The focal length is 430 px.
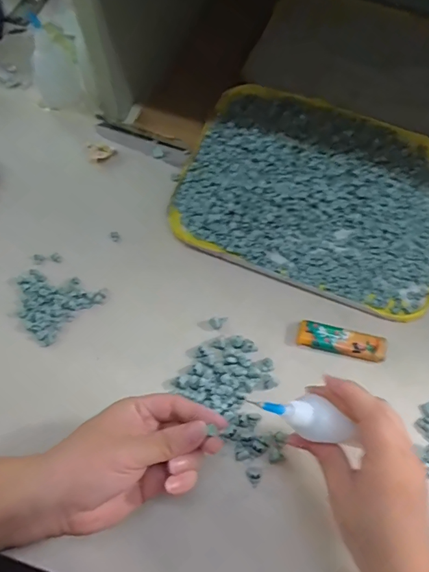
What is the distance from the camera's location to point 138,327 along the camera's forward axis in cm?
40.2

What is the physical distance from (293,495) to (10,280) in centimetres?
31.6

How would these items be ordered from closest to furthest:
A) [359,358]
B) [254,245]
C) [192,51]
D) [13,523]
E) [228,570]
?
1. [13,523]
2. [228,570]
3. [359,358]
4. [254,245]
5. [192,51]

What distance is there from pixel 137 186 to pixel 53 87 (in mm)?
195

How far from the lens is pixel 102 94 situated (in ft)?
1.579

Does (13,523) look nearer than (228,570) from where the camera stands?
Yes

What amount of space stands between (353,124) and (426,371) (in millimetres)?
266

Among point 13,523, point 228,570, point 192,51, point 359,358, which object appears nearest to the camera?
point 13,523

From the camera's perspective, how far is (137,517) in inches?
13.40

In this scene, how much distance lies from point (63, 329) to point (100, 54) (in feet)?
0.869

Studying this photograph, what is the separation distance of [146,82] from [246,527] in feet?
1.473

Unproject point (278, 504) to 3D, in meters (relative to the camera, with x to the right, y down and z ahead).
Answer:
(0.051, 0.173, 0.336)

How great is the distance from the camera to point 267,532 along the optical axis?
33.0cm

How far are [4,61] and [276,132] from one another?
392 millimetres

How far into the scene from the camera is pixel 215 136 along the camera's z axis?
1.537ft

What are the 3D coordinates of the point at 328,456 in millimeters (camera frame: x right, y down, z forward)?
(76, 114, 281)

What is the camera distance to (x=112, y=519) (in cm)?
29.3

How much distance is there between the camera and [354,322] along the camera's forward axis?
403mm

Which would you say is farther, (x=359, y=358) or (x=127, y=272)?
(x=127, y=272)

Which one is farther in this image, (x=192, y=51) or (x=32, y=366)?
(x=192, y=51)

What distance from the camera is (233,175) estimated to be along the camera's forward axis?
442 mm

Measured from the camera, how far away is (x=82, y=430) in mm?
303

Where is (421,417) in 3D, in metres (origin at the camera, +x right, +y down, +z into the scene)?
(0.181, 0.115, 0.365)
